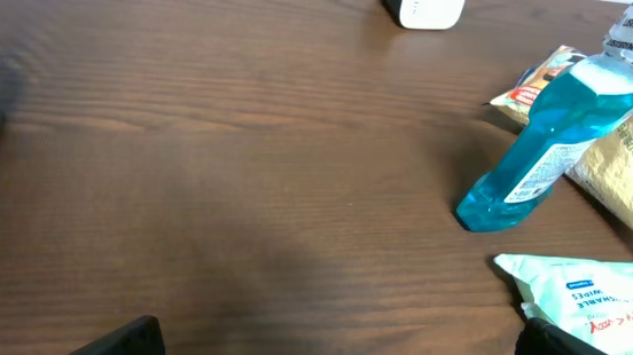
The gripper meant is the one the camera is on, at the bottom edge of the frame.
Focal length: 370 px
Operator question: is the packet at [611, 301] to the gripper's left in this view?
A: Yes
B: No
B: No
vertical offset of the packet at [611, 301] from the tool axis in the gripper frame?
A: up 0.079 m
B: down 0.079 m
B: down 0.079 m
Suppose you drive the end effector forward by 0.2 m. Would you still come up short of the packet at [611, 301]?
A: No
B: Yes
A: No
